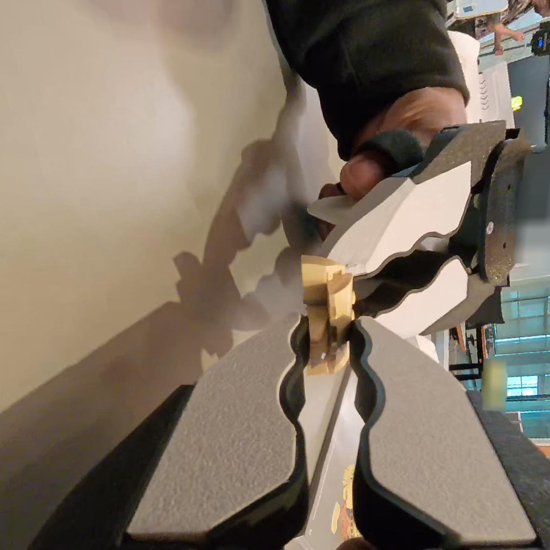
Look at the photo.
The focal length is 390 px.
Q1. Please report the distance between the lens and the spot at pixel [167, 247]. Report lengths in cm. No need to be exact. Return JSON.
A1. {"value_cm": 16}

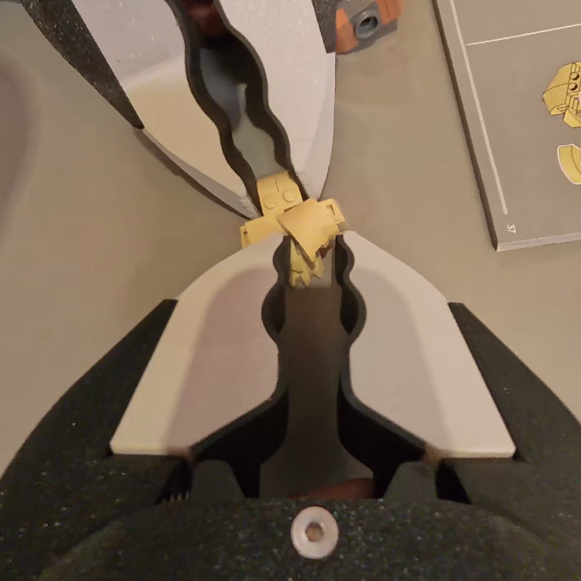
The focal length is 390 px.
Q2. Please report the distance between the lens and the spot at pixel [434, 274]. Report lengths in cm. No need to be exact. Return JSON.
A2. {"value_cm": 15}

